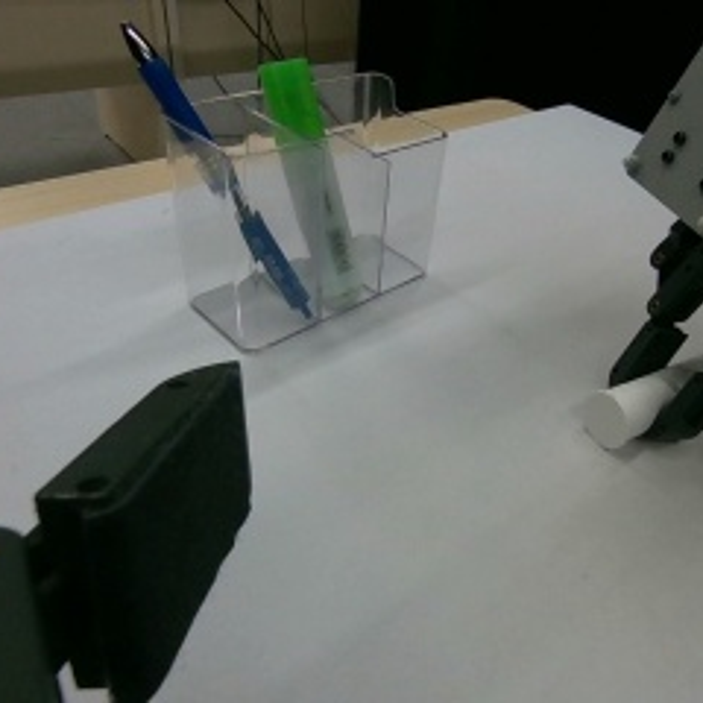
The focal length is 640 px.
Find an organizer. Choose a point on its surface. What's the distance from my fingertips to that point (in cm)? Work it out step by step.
Where the fingertips would meet: at (493, 394), depth ≈ 11.4 cm
Organizer: at (376, 159), depth ≈ 29.7 cm
Forward = object depth - fingertip depth = 29.7 - 11.4 = 18.3 cm
Right of the fingertips ≈ -3.9 cm
Down from the fingertips ≈ -9.7 cm
Straight-line distance = sqrt(forward^2 + right^2 + down^2) = sqrt(18.3^2 + (-3.9)^2 + (-9.7)^2) = 21.1 cm
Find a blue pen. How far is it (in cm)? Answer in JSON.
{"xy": [153, 65], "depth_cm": 25.7}
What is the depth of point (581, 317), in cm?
36.8
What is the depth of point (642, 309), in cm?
38.4
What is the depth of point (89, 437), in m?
0.255
